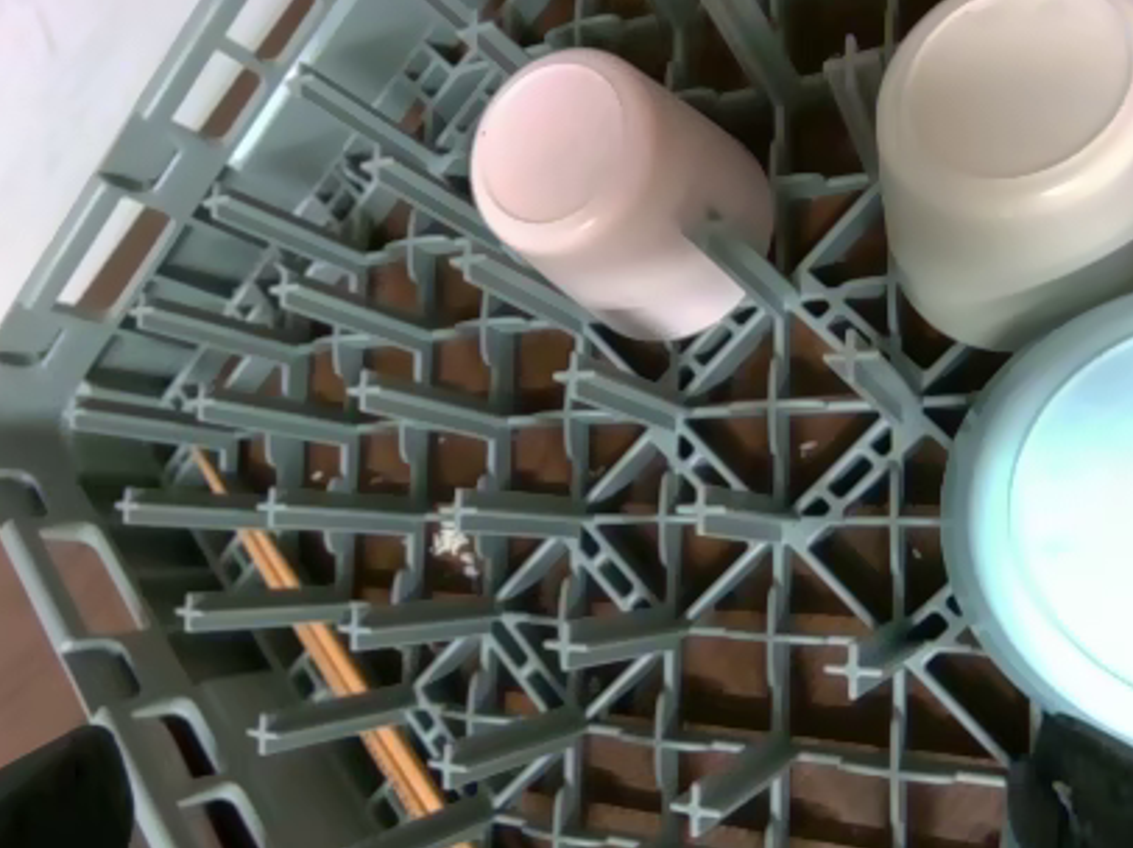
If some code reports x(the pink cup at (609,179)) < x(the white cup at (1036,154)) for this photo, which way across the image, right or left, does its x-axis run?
Right.
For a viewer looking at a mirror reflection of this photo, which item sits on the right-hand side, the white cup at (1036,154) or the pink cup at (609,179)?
The pink cup.
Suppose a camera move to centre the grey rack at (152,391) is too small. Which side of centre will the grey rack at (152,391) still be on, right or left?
Left.
